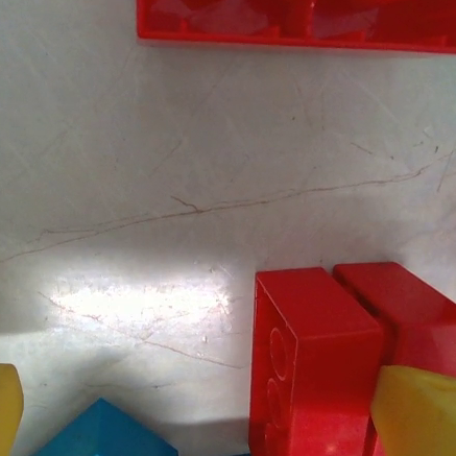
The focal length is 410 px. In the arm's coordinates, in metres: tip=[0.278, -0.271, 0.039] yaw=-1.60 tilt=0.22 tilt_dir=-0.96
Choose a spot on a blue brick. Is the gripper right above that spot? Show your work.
Blue brick: at (105, 445)
Spot straight below the gripper: (181, 331)
Error right in the picture ≈ -0.021 m
Error up in the picture ≈ -0.020 m
Picture right, in the arm's axes = (cos(yaw), sin(yaw)) = (cos(-1.60), sin(-1.60)) = (-0.029, -1.000)
Picture up, in the arm's axes = (-sin(yaw), cos(yaw)) = (1.000, -0.029)
Move = error right · picture right + error up · picture up = -0.021 · (-0.029, -1.000) + (-0.020) · (1.000, -0.029) = (-0.019, 0.022) m
Goal = tip + move = (0.278, -0.271) + (-0.019, 0.022) = (0.259, -0.249) m
Length of the move = √((-0.019)² + 0.022²) = 0.029 m
Lined up (within 0.02 m)? 0.029 ≥ 0.02, so no
